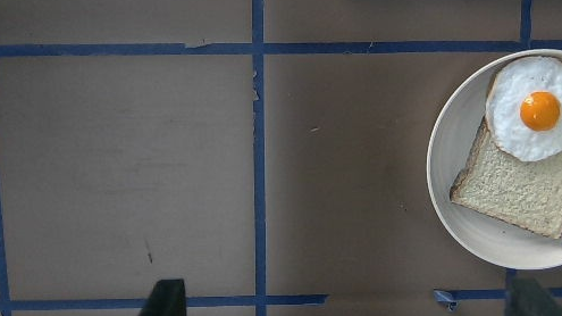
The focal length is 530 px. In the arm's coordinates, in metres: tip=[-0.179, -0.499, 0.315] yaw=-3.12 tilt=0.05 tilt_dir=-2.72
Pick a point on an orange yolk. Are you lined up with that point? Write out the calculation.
Orange yolk: at (538, 110)
Where the gripper would land: (302, 133)
Offset right in the image ≈ 0.198 m
Offset up in the image ≈ 0.021 m
Image right, in the arm's axes = (cos(yaw), sin(yaw)) = (cos(-3.12), sin(-3.12)) = (-1.000, -0.022)
Image up, in the arm's axes = (-sin(yaw), cos(yaw)) = (0.022, -1.000)
Move = offset right × image right + offset up × image up = 0.198 × (-1.000, -0.022) + 0.021 × (0.022, -1.000) = (-0.198, -0.025) m
New position = tip + move = (-0.179, -0.499) + (-0.198, -0.025) = (-0.377, -0.524) m
Length of the move = √((-0.198)² + (-0.025)²) = 0.200 m
Lined up (within 0.02 m)? 0.200 ≥ 0.02, so no
